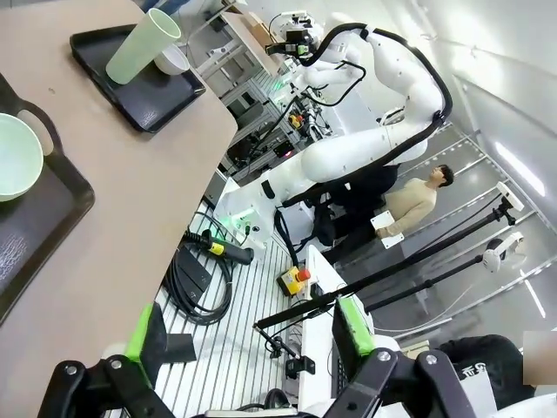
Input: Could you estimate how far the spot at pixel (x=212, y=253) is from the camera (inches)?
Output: It's roughly 32.1 inches from the lens.
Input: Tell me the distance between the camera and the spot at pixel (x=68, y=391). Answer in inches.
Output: 2.8 inches or so.
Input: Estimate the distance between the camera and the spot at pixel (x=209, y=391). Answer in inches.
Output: It's roughly 23.3 inches from the lens.
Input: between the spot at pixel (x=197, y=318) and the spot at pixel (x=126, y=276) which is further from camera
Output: The spot at pixel (x=197, y=318) is the more distant one.
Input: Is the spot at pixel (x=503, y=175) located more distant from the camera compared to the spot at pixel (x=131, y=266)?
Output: yes
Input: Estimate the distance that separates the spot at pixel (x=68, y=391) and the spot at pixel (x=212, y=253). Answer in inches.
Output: About 29.5 inches apart.
